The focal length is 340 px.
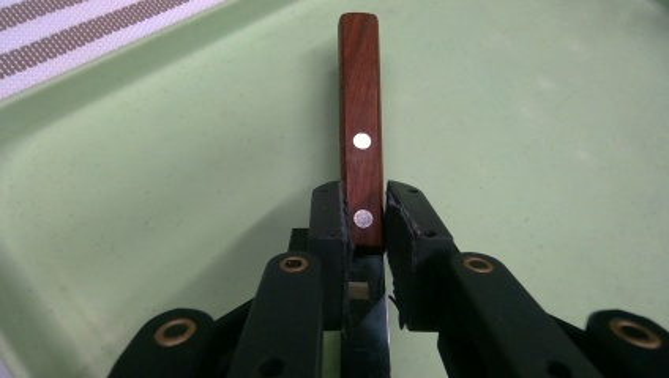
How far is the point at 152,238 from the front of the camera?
112 millimetres

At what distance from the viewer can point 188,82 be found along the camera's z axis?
13.9 cm

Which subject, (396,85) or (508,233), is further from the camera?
(396,85)

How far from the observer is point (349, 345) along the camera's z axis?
8.5 cm

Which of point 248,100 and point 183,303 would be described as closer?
point 183,303

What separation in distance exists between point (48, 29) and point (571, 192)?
234 millimetres

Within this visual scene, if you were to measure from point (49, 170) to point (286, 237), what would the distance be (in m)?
0.083

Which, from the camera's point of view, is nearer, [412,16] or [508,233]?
[508,233]

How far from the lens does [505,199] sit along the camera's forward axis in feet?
0.472

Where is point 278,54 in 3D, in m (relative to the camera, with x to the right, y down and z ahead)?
(-0.025, -0.061, 0.154)

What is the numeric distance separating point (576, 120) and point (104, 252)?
21.3cm

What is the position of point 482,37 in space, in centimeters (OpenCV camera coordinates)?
(8.1, -8.4, 18.7)

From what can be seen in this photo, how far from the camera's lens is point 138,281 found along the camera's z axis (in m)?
0.106

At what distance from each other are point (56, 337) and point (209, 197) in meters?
0.057

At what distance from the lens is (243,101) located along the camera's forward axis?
14.0 centimetres

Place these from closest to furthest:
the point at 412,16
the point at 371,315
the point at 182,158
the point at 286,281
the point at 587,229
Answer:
the point at 286,281, the point at 371,315, the point at 182,158, the point at 587,229, the point at 412,16

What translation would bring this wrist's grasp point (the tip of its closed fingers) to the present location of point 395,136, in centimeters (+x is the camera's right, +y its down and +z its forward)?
(1.6, -3.0, 3.4)

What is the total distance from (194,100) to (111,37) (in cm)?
5.0

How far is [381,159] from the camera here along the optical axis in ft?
0.329

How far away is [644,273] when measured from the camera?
141mm

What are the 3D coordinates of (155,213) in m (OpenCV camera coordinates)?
(-0.061, 0.008, 0.116)

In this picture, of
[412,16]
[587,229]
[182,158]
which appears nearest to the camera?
[182,158]

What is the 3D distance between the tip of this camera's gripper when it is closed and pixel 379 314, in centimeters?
3.6

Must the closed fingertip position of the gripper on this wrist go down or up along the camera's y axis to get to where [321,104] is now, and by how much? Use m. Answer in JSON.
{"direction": "up", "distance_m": 0.044}

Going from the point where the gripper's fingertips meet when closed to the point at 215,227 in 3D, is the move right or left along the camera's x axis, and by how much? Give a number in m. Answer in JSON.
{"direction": "left", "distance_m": 0.051}

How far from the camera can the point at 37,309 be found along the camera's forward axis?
0.317 feet

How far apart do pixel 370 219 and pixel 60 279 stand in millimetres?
95
